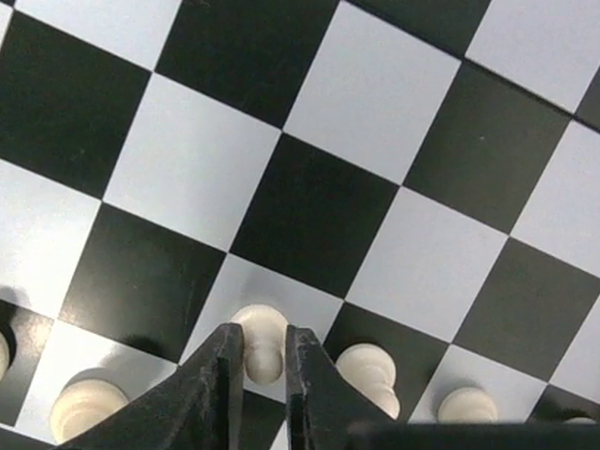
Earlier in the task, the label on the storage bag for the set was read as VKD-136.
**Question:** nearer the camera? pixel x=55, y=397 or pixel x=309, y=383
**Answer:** pixel x=309, y=383

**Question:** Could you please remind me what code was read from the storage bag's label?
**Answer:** The code read from the storage bag's label was VKD-136.

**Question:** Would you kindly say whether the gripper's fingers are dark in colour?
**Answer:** Yes, they are dark

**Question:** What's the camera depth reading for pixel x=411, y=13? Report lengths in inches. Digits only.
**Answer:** 5.8

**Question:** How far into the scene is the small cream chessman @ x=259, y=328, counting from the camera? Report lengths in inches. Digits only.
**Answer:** 6.2

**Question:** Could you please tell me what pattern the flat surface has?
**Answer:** Checkered dark and light squares

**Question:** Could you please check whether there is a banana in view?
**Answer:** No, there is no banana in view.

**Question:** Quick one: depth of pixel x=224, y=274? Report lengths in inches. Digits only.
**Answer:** 6.1

